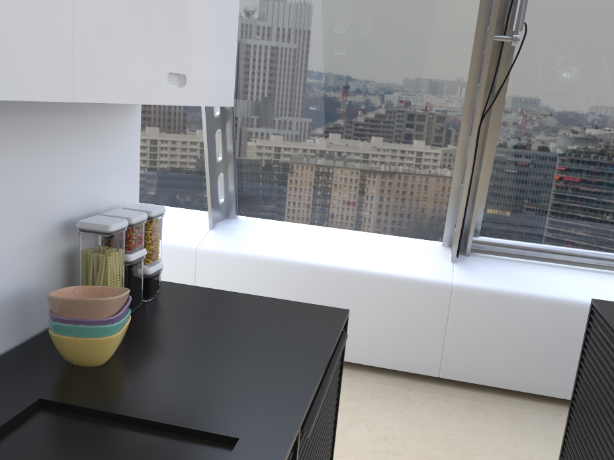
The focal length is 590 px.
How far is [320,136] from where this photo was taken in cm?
364

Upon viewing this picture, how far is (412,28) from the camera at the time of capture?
323 cm

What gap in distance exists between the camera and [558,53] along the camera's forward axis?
3.12m

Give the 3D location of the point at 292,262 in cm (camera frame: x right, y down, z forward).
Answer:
(-8, 19, 348)

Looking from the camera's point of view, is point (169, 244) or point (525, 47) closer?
point (525, 47)

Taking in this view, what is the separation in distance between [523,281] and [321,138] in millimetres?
1469

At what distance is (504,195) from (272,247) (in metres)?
1.44

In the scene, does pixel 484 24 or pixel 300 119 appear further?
pixel 300 119

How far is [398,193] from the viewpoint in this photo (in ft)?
12.1

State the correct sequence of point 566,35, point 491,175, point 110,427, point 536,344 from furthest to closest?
point 491,175 > point 536,344 > point 566,35 > point 110,427

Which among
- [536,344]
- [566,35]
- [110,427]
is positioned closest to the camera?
[110,427]

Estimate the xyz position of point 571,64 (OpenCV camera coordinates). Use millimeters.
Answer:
(1409, -883, 3126)

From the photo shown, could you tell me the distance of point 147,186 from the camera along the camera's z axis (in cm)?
411

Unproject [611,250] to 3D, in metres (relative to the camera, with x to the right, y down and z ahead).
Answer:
(1.85, 0.12, 3.55)

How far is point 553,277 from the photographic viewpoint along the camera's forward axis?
3.37m

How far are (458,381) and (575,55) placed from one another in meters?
1.95

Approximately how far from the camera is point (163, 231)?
12.3 ft

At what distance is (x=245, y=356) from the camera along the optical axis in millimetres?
1632

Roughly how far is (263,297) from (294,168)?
1.78m

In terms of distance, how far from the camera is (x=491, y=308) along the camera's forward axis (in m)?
3.28

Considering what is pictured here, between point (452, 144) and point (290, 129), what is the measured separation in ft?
3.24

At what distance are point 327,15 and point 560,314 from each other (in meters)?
2.10

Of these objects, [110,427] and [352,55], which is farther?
[352,55]
